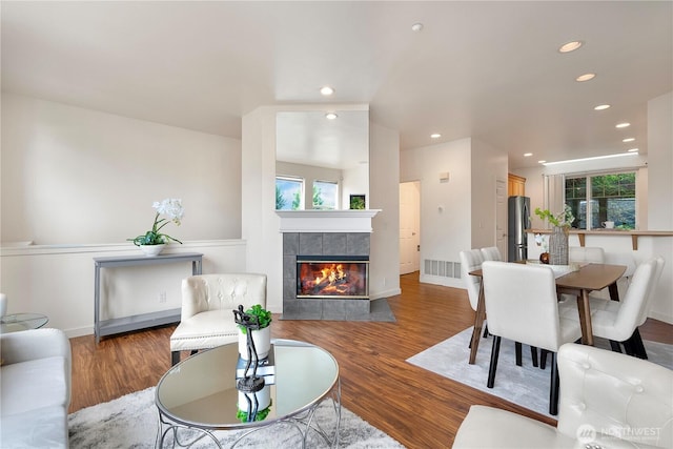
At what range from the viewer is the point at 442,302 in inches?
173

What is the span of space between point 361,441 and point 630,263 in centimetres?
424

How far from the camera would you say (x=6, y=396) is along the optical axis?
1.27m

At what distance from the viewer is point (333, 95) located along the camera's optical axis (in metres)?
3.51

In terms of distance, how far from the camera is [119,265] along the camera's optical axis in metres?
3.12

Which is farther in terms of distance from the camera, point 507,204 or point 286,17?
point 507,204

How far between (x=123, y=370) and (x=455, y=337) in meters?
3.03

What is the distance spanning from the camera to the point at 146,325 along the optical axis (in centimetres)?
319

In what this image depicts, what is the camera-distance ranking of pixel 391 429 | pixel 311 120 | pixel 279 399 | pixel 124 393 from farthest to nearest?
1. pixel 311 120
2. pixel 124 393
3. pixel 391 429
4. pixel 279 399

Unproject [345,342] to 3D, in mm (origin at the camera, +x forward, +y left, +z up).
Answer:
(2908, -89, -1179)

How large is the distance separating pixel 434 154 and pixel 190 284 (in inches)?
196

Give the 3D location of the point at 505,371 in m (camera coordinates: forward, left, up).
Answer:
(2.29, -1.33, -1.16)

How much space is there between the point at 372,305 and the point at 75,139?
14.9 feet

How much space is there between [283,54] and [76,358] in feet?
10.8

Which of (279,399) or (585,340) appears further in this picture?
(585,340)

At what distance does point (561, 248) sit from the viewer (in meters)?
2.72

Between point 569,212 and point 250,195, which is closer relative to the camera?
point 569,212

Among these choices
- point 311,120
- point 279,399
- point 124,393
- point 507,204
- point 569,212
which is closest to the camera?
point 279,399

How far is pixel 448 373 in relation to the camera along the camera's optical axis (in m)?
2.26

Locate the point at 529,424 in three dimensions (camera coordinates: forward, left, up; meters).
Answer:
(1.05, -0.70, -0.72)

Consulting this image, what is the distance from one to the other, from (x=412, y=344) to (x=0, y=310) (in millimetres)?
3091

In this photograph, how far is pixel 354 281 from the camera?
12.5ft

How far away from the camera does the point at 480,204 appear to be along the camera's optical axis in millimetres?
5516
